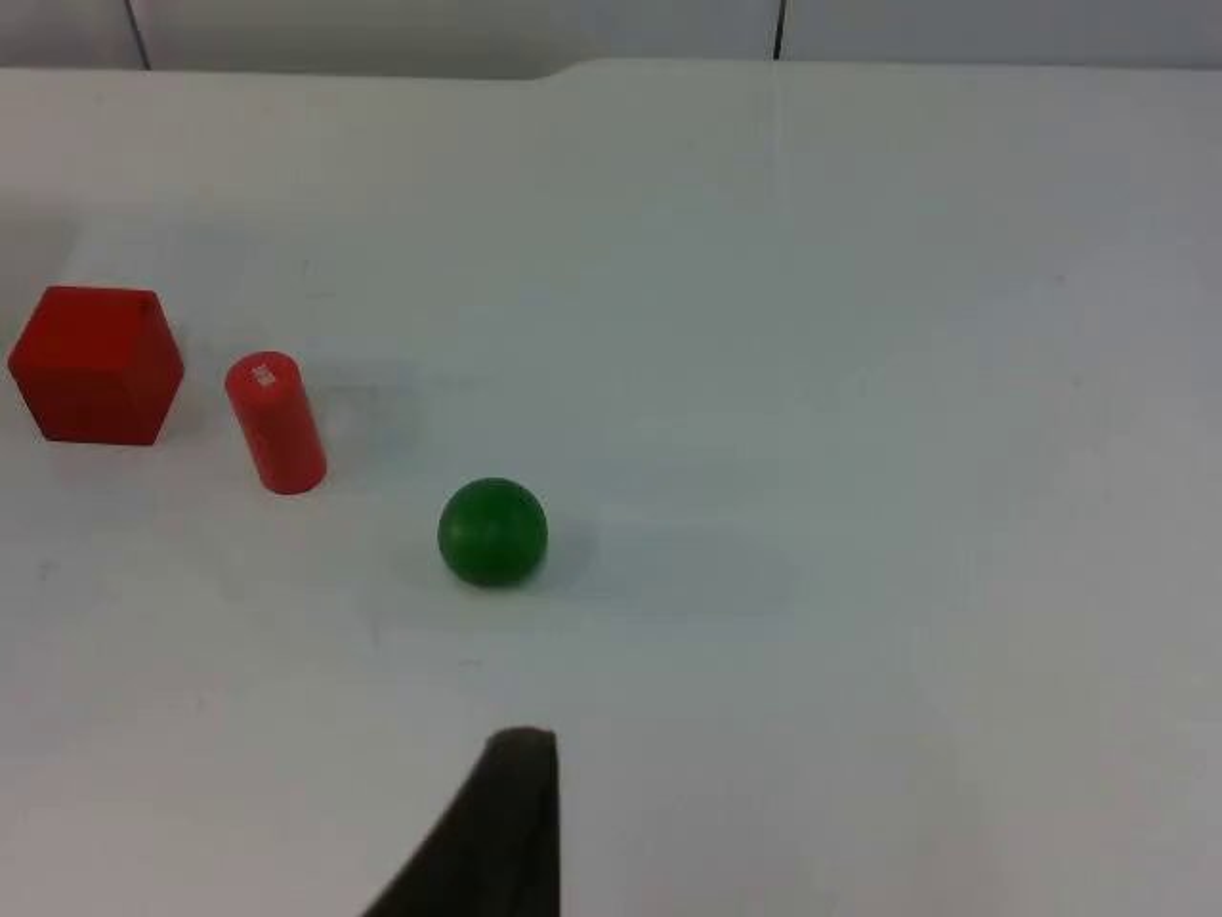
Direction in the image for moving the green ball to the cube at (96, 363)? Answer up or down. up
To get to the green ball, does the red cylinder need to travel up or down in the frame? down
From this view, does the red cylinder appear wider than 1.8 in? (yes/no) no
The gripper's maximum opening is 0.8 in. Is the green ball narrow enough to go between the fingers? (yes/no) no
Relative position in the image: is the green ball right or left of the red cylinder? right
